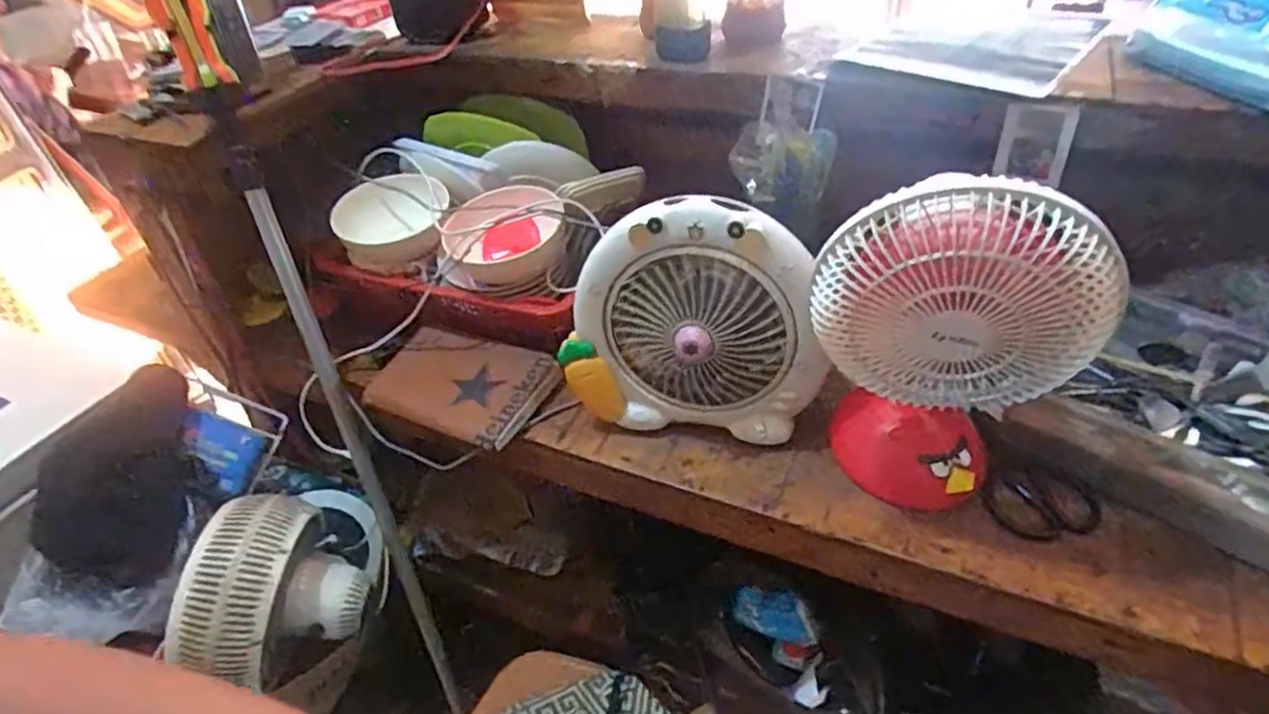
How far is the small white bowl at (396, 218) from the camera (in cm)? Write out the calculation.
Edges: (332, 207), (449, 207)
Physical size: about 15.1 cm
Size in pixels = 449 - 332 = 117 px
Focal length: about 720 px
Distance from the camera = focal length * physical size / size in pixels = 720 * 15.1 / 117 = 92.9 cm
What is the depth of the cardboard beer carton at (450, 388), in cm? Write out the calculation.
Edges: (363, 401), (561, 373)
Physical size: about 23.8 cm
Size in pixels = sqrt((561 - 363)^2 + (401 - 373)^2) = 200 px
Distance from the camera = focal length * physical size / size in pixels = 720 * 23.8 / 200 = 85.7 cm
